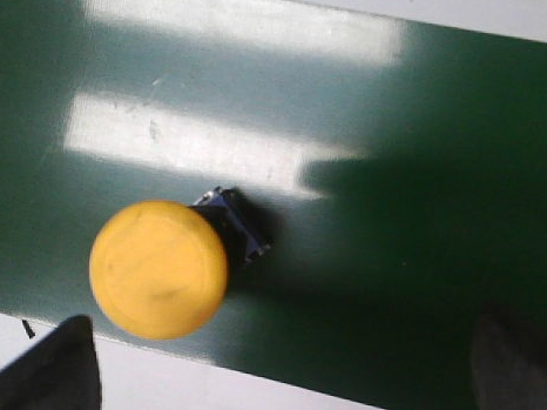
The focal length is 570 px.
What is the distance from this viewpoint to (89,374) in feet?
0.360

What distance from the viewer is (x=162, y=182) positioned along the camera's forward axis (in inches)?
8.88

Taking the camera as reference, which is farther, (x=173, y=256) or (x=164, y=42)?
(x=164, y=42)

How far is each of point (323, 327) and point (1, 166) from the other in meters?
0.142

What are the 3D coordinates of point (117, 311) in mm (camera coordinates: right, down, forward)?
(-39, 27, 147)

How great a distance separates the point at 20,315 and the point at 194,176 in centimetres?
8.9

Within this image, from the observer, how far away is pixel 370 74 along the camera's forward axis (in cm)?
21.3

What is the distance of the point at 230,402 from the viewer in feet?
0.979

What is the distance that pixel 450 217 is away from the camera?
0.692 ft

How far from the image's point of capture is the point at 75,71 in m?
0.228

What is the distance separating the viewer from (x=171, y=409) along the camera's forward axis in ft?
0.995

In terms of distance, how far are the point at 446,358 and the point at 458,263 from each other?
35 mm

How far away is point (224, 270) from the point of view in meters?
0.145

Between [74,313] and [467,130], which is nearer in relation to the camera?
[467,130]

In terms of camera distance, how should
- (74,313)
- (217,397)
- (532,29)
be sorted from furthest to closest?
(217,397)
(532,29)
(74,313)

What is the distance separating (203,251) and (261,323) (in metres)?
0.088

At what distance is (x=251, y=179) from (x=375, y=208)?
48 mm

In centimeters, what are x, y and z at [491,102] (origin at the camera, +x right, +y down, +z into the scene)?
(7.9, -3.7, 20.7)

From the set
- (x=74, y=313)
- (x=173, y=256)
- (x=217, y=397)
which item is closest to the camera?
(x=173, y=256)

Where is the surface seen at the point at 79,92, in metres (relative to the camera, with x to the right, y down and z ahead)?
(-0.076, -0.044, 0.228)

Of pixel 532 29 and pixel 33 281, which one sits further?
pixel 532 29

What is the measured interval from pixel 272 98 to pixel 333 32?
0.109 ft

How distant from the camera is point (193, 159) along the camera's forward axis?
0.224 metres
